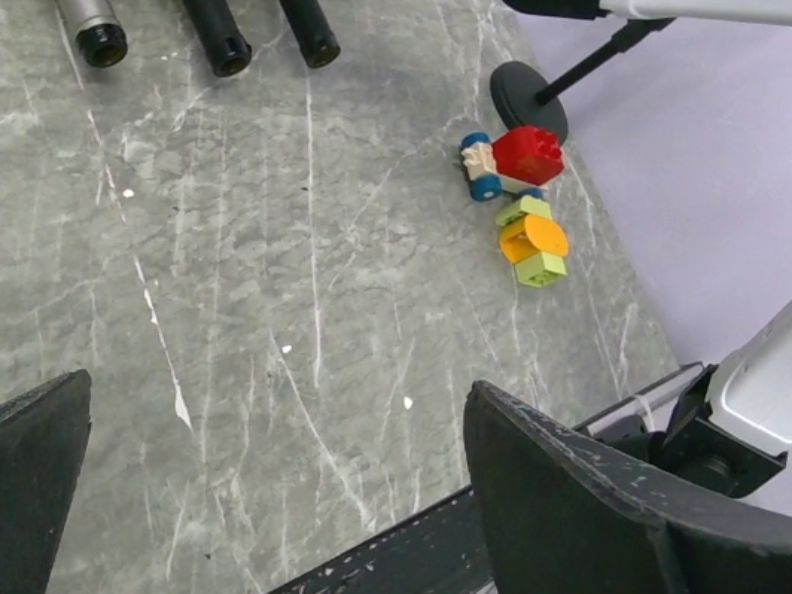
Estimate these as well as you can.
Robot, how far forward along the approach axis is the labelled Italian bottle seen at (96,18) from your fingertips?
28.2cm
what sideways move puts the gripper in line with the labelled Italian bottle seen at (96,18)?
11.5cm left
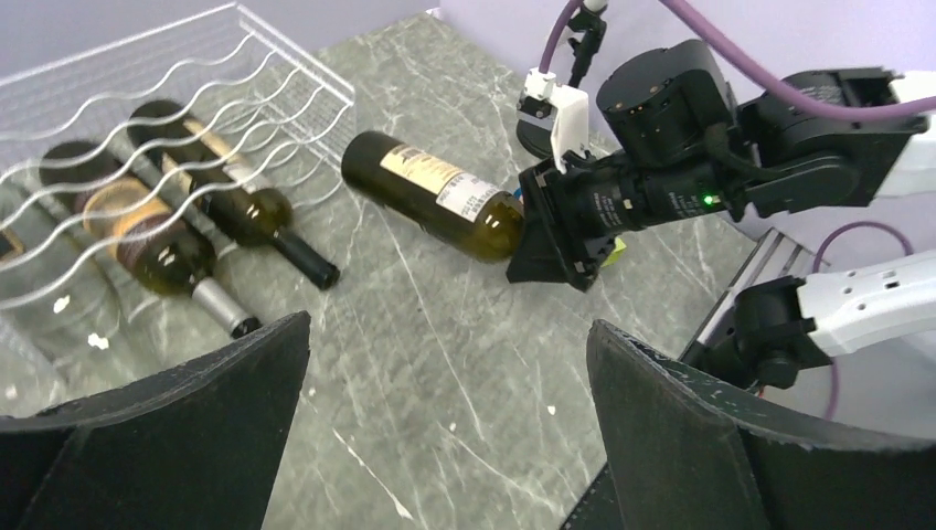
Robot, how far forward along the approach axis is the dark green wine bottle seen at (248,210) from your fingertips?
27.3cm
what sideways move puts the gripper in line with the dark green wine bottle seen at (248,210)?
22.2cm left
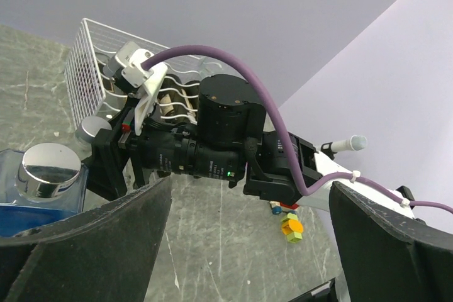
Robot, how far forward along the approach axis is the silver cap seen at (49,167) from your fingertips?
2.8cm
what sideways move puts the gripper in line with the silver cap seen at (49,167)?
14.1cm left
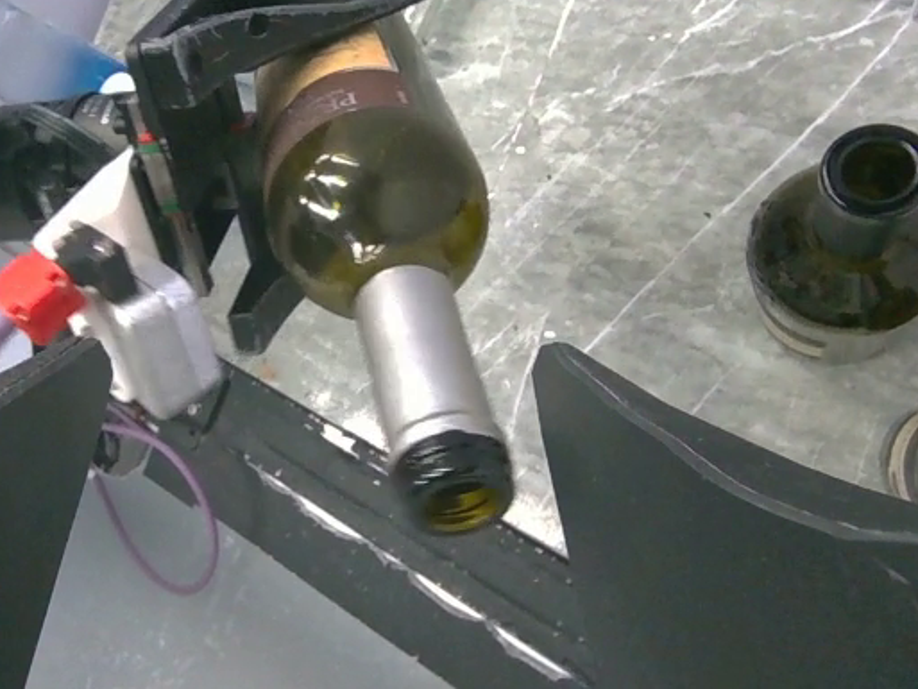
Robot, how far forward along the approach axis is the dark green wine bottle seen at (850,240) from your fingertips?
9.1cm
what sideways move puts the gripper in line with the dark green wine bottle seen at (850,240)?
17.7cm right
